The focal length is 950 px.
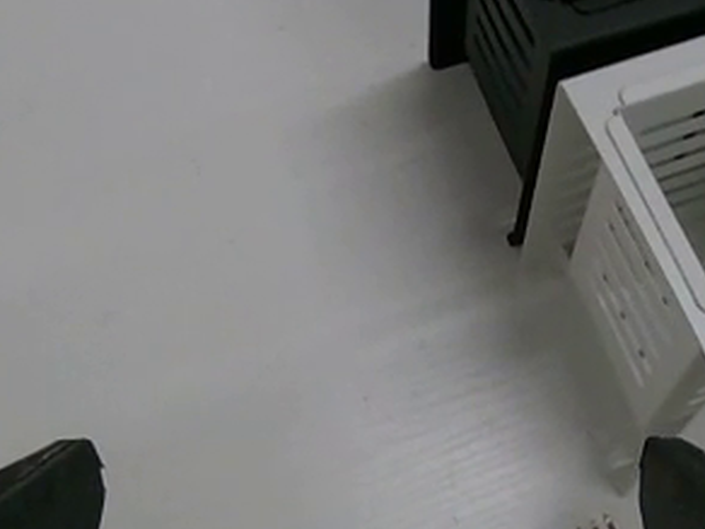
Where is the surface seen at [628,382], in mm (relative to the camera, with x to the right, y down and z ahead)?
(103, 44, 346)

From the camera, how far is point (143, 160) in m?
0.442

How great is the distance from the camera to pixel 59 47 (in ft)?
1.559

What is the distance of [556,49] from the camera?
0.975ft

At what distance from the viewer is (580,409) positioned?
37.6cm

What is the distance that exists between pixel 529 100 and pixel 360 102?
119 millimetres

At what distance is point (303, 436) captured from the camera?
37.8 cm

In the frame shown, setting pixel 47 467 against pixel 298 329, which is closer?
pixel 47 467

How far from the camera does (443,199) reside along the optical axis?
0.424 m

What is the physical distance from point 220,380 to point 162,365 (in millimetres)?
26

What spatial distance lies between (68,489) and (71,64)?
1.218 ft

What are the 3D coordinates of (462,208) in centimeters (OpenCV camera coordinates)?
(4.9, -2.4, 42.2)

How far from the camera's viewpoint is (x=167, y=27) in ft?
1.566

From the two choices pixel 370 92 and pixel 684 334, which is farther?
pixel 370 92

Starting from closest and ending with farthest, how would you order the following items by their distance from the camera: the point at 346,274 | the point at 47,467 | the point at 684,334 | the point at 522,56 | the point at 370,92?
the point at 47,467 < the point at 684,334 < the point at 522,56 < the point at 346,274 < the point at 370,92

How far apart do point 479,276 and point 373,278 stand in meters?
0.046

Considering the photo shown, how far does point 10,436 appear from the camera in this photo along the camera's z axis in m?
0.385

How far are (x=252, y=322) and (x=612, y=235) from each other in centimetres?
15.8

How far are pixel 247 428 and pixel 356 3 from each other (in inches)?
8.69

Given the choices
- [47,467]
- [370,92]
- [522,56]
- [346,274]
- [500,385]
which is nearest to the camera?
[47,467]

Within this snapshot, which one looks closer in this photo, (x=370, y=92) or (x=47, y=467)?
(x=47, y=467)

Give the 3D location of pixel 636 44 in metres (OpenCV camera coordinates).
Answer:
(0.090, -0.069, 0.303)

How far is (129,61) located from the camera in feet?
1.539
